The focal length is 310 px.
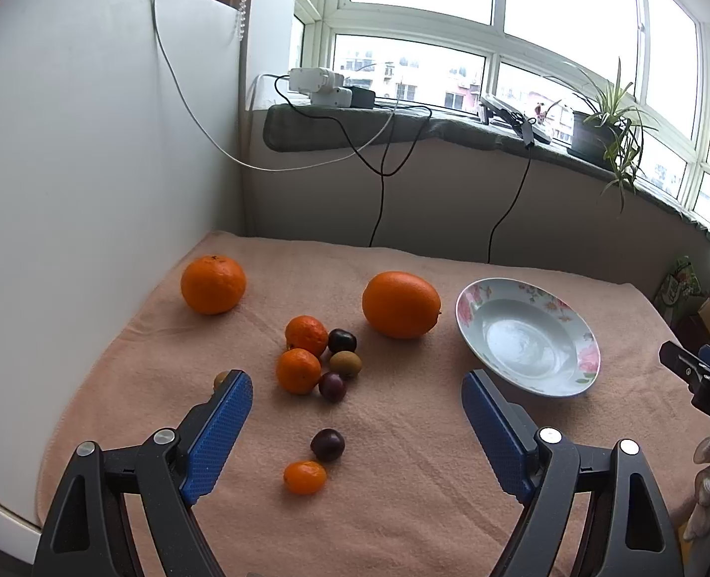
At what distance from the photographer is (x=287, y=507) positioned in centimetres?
15.9

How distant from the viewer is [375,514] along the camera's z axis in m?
0.159

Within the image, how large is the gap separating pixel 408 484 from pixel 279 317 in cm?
20.6

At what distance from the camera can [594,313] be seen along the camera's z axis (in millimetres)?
356

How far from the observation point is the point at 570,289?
1.323ft

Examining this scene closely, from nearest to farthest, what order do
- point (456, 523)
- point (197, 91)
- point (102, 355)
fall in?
point (456, 523) < point (102, 355) < point (197, 91)

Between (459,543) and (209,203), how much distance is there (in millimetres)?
518

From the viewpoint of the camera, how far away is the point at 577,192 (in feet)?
1.592

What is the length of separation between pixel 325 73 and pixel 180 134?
0.278 metres

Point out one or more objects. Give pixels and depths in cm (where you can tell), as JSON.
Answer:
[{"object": "floral plate", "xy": [527, 337], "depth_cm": 30.7}, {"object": "white board", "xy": [88, 168]}, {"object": "tiny kumquat", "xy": [304, 476], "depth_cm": 16.5}, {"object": "peach towel", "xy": [388, 481], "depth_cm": 18.0}]

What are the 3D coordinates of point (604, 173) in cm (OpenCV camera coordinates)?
(52.8, -24.6, 45.5)

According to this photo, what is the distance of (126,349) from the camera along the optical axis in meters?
0.242

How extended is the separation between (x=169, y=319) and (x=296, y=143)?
0.365 m

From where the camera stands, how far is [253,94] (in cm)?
45.8

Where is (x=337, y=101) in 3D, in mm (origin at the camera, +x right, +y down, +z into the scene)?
(-31, -331, 472)

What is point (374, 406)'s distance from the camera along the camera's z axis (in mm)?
234

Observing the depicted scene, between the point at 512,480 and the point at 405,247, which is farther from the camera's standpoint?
the point at 405,247

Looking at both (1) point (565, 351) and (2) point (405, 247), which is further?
(2) point (405, 247)
